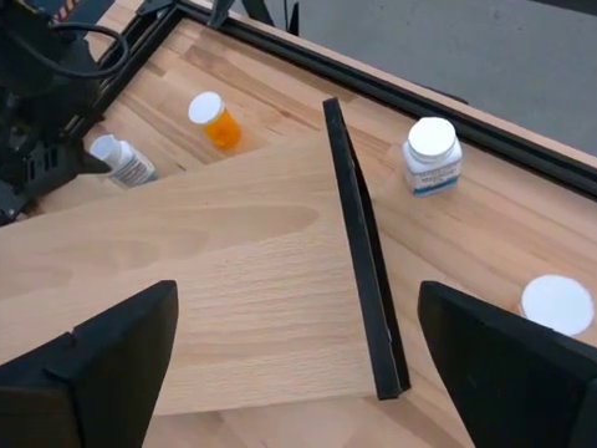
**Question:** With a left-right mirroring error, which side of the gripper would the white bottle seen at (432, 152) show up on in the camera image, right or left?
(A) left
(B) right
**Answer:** (A) left

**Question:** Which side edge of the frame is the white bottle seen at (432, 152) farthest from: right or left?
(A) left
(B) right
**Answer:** (A) left

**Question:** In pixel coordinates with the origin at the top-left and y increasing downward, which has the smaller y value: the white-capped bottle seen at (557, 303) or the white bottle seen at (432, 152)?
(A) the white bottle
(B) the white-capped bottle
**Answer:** (A) the white bottle

